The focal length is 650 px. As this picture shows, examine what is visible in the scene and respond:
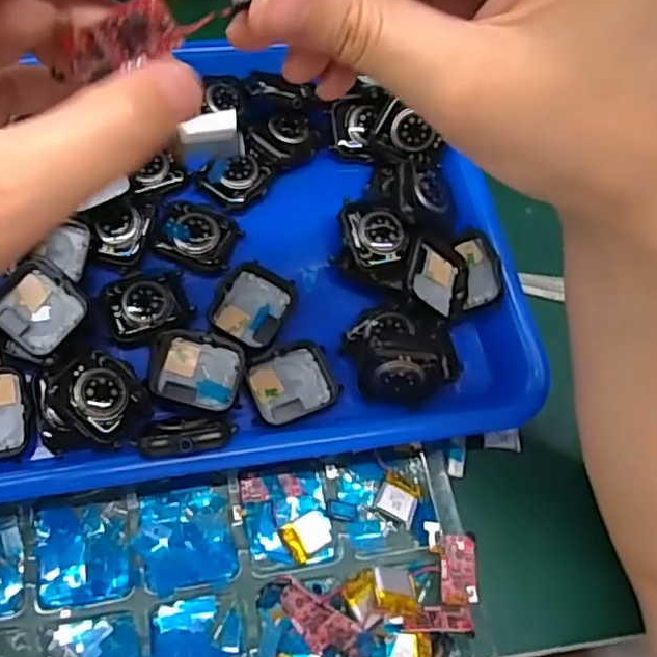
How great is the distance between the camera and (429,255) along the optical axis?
0.358 metres

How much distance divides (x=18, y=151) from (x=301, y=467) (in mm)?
246

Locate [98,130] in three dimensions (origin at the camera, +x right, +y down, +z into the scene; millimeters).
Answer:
(-47, -40, 126)

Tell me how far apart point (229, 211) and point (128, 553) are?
0.609 ft

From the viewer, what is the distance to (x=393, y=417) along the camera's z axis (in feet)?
1.120

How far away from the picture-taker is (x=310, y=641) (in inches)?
12.14

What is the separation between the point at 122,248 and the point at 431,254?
0.164 meters

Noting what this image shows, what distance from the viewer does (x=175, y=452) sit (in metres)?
0.276

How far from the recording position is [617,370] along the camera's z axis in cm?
24.2

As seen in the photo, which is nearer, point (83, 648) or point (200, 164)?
point (83, 648)

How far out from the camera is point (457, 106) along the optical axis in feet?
0.516

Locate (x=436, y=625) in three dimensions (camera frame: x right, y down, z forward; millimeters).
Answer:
(44, 131, 307)

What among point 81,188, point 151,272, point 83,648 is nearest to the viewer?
point 81,188

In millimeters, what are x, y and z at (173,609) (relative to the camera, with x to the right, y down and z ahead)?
(-73, 129, 298)

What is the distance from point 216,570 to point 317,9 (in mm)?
250

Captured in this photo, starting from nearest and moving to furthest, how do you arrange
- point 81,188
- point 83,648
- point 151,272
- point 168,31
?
point 81,188 → point 168,31 → point 83,648 → point 151,272

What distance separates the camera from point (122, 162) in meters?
0.134

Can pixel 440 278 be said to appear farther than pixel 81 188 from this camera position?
Yes

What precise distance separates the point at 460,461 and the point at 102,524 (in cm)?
18.1

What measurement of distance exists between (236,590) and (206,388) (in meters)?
0.095

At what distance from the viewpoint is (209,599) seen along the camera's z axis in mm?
307

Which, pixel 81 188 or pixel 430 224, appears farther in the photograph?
pixel 430 224

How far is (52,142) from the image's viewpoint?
121mm
